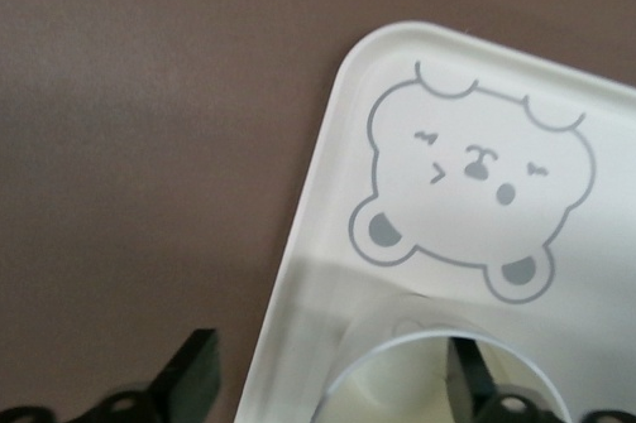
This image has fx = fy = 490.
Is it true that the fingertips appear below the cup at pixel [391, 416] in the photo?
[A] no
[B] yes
[A]
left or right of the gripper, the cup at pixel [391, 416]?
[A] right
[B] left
[A]
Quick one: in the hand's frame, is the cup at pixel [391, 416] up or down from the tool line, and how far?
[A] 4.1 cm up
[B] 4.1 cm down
[B]
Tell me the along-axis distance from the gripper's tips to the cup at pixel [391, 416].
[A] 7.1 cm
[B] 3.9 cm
[B]
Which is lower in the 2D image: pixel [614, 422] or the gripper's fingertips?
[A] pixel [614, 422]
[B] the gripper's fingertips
[A]
